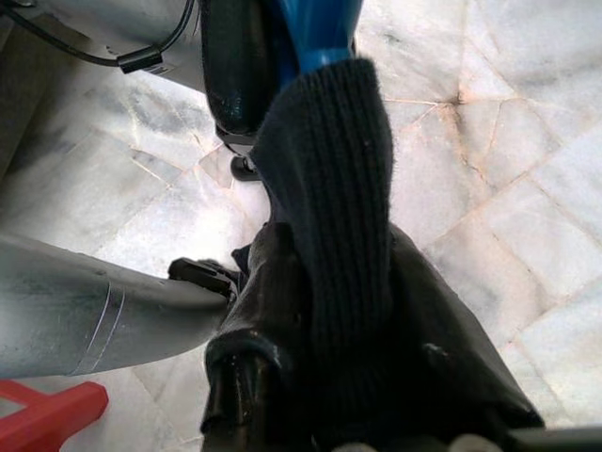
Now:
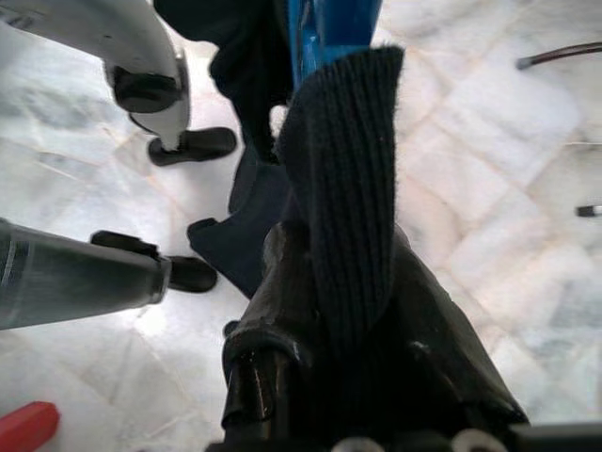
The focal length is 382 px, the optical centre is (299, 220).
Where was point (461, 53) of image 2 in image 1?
[578, 108]
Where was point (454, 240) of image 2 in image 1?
[533, 314]
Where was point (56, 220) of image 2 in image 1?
[137, 216]
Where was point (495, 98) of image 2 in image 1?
out of view
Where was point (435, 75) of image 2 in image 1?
[542, 129]
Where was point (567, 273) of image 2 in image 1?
out of view
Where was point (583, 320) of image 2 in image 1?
out of view
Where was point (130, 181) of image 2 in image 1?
[209, 190]
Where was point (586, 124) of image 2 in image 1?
out of view
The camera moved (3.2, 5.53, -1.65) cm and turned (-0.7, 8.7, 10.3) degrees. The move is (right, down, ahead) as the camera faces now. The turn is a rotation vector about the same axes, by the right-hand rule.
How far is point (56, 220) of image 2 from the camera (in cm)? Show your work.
Match in image 1: (137, 216)
Lens distortion: small
Without the rotation = (137, 216) rotated by (0.7, -8.7, -10.3) degrees = (65, 248)
Disparity in y = 248 - 220 = 28 px
Pixels from centre = 248 - 220 = 28 px
Depth = (focal length * move down - pixels from centre * move ahead) / disparity = (382 * 5.53 - 28 * (-1.65)) / 28 = (2112.46 - (-46.2)) / 28 = 2158.66 / 28 = 77.1 cm
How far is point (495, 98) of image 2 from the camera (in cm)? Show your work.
Match in image 1: out of view, so can't triangulate
Estimated depth ≈ 90.2 cm
